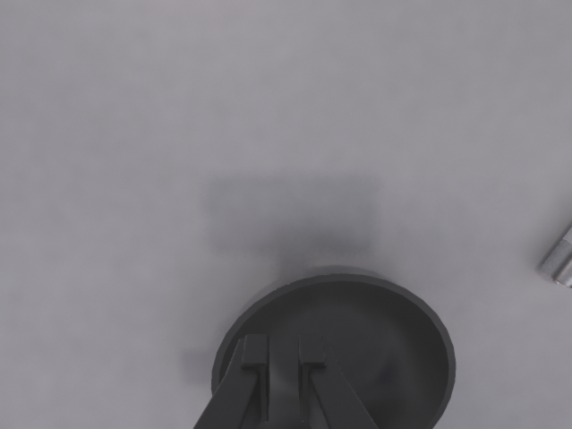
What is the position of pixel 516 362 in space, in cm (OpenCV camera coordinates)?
(11.3, 7.3, 20.5)

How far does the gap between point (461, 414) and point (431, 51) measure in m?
0.18

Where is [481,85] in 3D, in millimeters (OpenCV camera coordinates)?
(76, -50, 163)

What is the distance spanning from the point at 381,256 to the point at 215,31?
113mm

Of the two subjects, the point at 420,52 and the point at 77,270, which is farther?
the point at 77,270

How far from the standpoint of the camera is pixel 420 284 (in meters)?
0.19

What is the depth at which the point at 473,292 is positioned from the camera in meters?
0.19

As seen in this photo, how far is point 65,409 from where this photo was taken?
0.657 ft

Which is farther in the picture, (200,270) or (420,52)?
(200,270)

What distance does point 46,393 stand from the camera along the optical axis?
0.646 ft

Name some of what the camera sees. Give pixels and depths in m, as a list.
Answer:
- bowl (365, 344): 0.193 m

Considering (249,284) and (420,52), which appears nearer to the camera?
(420,52)

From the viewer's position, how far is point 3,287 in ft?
0.59

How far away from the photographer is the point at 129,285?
182 millimetres

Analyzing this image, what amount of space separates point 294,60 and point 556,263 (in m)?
0.14

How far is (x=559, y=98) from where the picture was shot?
166 millimetres

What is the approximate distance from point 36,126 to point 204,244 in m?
0.08

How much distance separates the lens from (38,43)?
0.15m
